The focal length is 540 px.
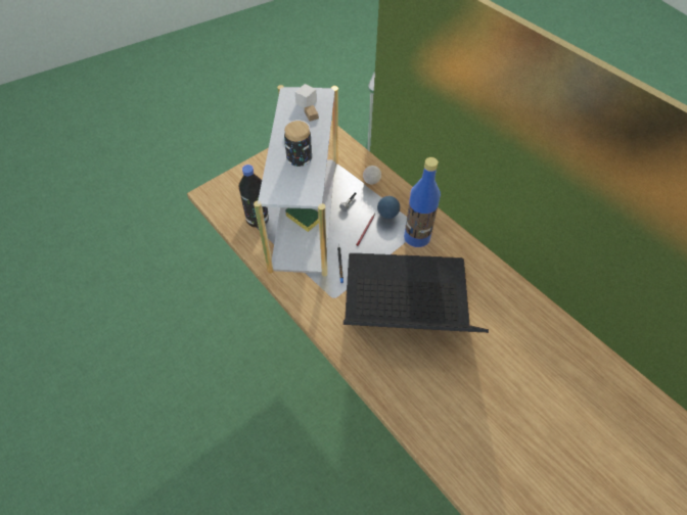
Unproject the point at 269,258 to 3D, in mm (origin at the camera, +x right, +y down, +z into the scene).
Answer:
(-199, 2, 1446)

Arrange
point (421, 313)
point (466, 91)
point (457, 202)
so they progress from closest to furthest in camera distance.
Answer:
1. point (421, 313)
2. point (466, 91)
3. point (457, 202)

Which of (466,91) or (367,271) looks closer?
(367,271)

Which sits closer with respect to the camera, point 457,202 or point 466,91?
point 466,91

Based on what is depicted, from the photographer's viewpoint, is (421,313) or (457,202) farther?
(457,202)

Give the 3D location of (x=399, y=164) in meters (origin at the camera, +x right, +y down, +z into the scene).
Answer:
(0.214, -0.360, 2.113)

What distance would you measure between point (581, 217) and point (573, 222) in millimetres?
37

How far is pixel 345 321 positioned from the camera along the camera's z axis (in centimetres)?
121.8

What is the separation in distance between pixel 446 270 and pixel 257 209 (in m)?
0.551

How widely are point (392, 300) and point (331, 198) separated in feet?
1.296

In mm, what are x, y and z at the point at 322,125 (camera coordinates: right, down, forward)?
(-56, -348, 1429)

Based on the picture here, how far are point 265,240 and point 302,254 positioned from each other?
175mm

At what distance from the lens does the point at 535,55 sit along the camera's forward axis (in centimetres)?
137.5

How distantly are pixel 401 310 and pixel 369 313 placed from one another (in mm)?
83

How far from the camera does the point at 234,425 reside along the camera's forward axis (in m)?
2.171

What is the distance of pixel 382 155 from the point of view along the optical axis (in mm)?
2174

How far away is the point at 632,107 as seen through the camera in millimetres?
1253

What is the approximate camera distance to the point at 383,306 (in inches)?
56.40

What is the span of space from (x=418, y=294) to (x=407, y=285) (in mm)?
40

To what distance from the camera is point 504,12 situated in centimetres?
138.3

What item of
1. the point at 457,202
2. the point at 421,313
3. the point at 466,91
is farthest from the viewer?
the point at 457,202

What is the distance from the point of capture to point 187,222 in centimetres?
277.0

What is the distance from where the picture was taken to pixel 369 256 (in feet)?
4.998
